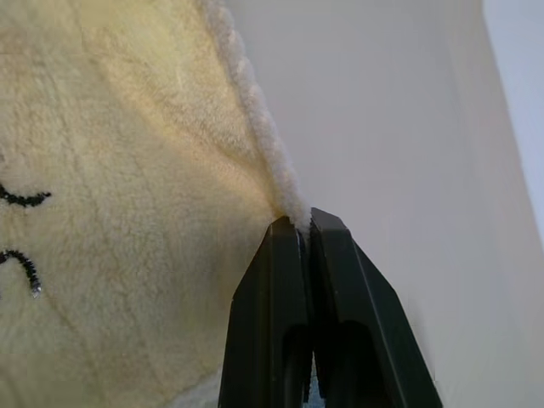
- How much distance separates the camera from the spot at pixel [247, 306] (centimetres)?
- 6.4 centimetres
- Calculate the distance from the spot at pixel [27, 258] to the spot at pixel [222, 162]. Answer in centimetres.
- 5.3 centimetres
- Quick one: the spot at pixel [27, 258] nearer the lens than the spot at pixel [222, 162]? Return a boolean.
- true
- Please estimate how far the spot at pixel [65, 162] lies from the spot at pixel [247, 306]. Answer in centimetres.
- 5.5 centimetres
